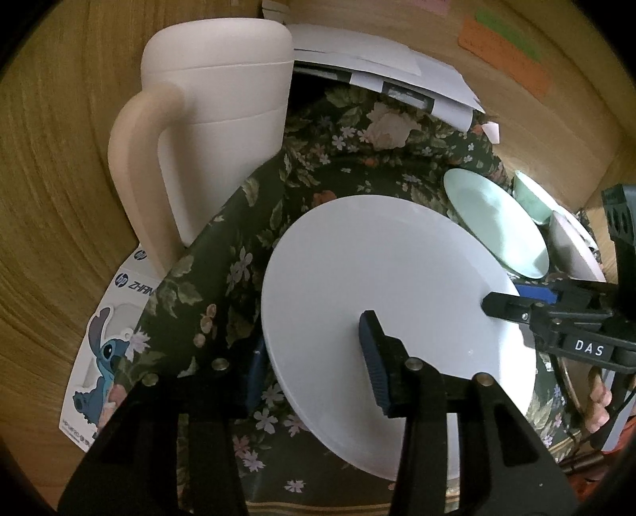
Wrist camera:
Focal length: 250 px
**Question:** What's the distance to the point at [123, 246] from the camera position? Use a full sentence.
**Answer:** From where the picture was taken, the point at [123, 246] is about 11.6cm away.

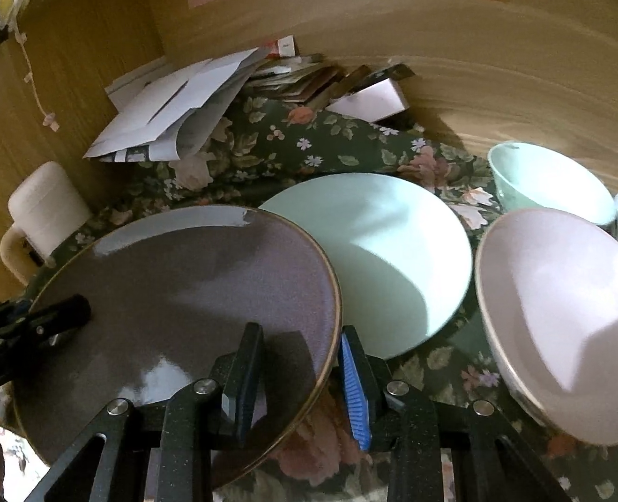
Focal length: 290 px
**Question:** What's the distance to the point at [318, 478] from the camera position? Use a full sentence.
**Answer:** From where the picture was taken, the point at [318, 478] is about 11.4cm away.

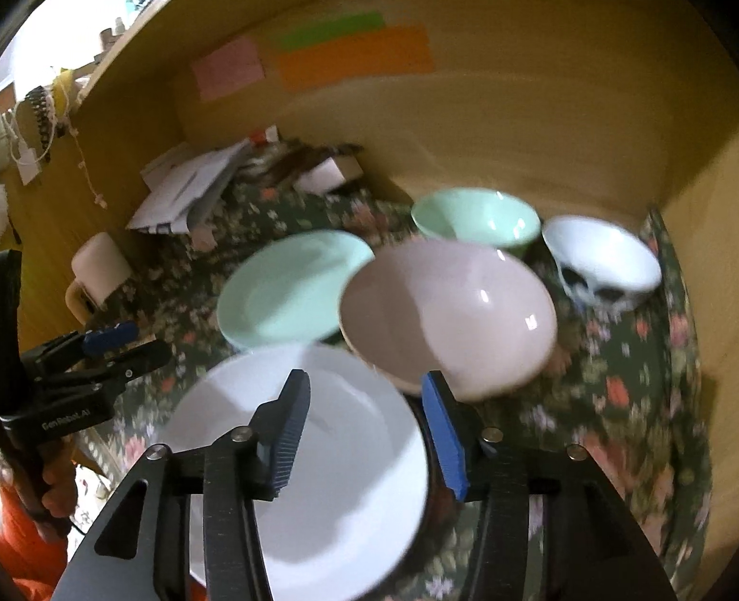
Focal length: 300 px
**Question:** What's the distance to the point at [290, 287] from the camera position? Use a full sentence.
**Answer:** From where the picture was taken, the point at [290, 287] is about 32.7cm away.

